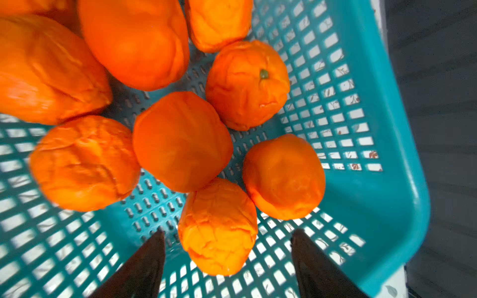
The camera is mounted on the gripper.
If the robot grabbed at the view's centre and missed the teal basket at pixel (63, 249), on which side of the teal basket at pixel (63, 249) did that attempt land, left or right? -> right
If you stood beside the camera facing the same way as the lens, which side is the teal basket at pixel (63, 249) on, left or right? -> left
